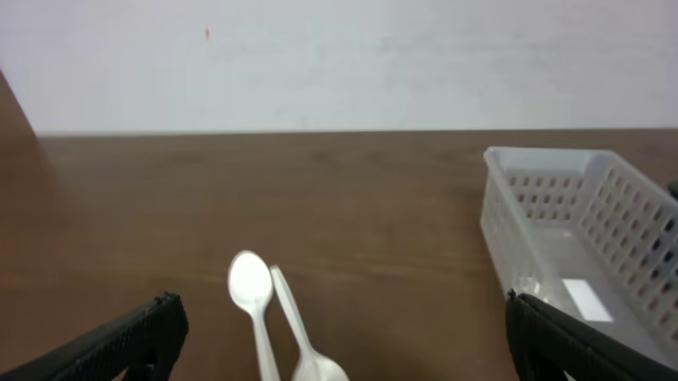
Q1. Does the surface at (462,42) fall at a range of less than 40 cm from the camera? True or false?
A1. False

Q2. Is the surface at (321,255) at less than 80 cm from the camera? True or false?
A2. True

Q3. If I'm looking through this camera, how far away is the surface at (560,273) (centimeters)?
A3. 32.4 cm

Q4. Find the distance between the surface at (12,180) and the camera. Measure in centimeters.
A4. 48.6 cm

Q5. Estimate depth: the surface at (408,134). Measure in centimeters.
A5. 59.4 cm

Q6. what depth is the surface at (251,33) at
Measure in centimeters.
A6. 53.4 cm

